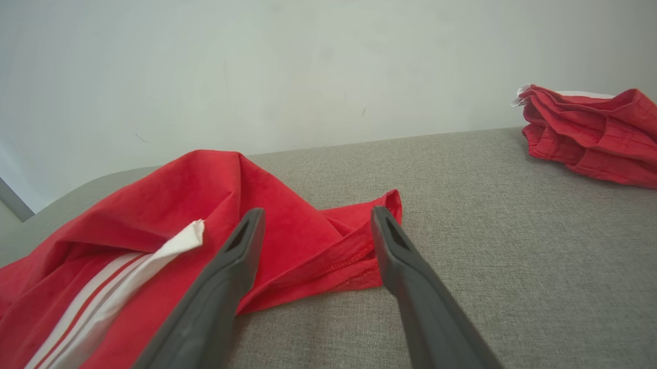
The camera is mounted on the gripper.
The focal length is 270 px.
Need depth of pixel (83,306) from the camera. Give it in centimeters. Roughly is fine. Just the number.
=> 15
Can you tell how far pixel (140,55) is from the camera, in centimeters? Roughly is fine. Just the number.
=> 53
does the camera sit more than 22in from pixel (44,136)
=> Yes.
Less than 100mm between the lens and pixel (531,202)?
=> No.
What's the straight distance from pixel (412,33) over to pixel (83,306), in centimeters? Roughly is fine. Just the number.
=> 51
